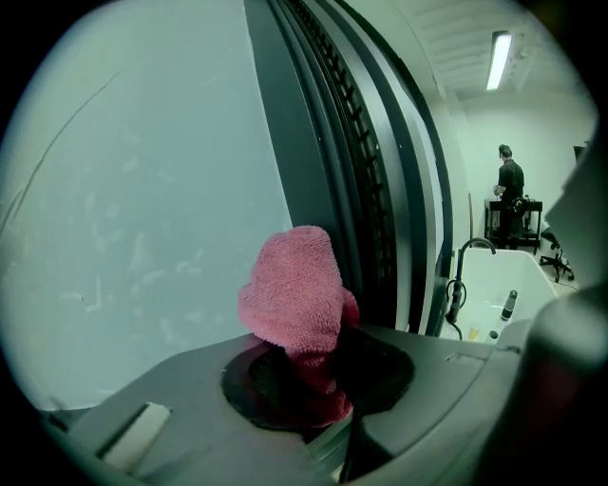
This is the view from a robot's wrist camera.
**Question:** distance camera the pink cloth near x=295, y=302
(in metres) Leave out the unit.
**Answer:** 0.071

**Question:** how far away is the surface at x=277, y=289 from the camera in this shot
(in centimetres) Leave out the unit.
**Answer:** 7.4

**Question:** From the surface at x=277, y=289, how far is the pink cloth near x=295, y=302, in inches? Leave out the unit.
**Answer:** 0.5

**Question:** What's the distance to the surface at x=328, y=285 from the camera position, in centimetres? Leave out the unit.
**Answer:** 7.7

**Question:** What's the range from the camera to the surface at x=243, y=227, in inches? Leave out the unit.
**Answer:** 4.1

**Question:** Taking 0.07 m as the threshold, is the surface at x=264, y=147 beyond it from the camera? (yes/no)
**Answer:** yes

